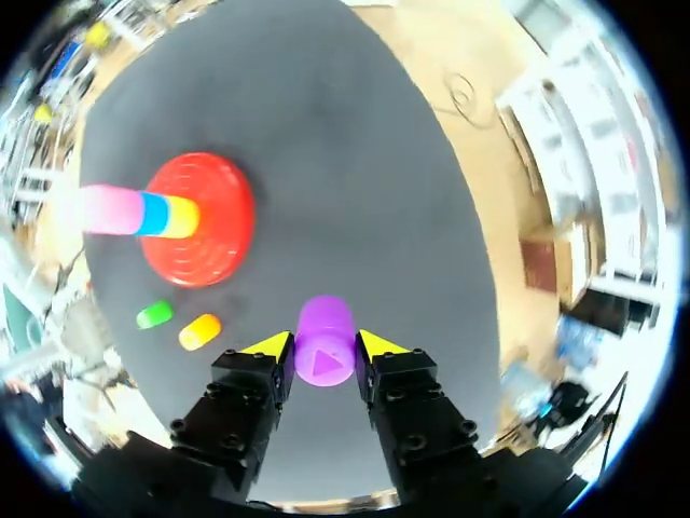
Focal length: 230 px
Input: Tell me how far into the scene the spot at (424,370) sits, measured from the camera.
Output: About 7.5 centimeters from the camera.
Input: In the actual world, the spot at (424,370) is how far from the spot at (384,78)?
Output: Looks like 32.4 centimeters.
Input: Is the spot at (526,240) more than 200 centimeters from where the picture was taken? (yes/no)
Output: No.
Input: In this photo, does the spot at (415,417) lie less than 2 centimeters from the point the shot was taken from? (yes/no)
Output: No.
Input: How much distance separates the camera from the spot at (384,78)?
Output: That's 23.5 centimeters.
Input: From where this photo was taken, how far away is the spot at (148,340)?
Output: Depth: 27.3 centimeters.
